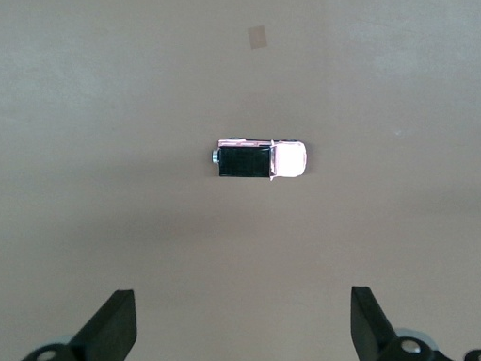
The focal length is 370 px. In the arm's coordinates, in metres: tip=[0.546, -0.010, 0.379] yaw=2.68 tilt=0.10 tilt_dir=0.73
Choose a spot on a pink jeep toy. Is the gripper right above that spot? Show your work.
Pink jeep toy: at (261, 159)
Where the gripper would land: (270, 158)
Gap right in the image ≈ -0.013 m
Gap up in the image ≈ -0.002 m
Image right, in the arm's axes = (cos(yaw), sin(yaw)) = (cos(2.68), sin(2.68)) = (-0.895, 0.445)
Image up, in the arm's axes = (-sin(yaw), cos(yaw)) = (-0.445, -0.895)
Move = gap right * image right + gap up * image up = -0.013 * (-0.895, 0.445) + (-0.002) * (-0.445, -0.895) = (0.013, -0.004) m
New position = tip + move = (0.546, -0.010) + (0.013, -0.004) = (0.559, -0.014) m
Distance to move = sqrt(0.013^2 + (-0.004)^2) = 0.014 m
Lined up (within 0.02 m)? 0.014 < 0.02, so yes
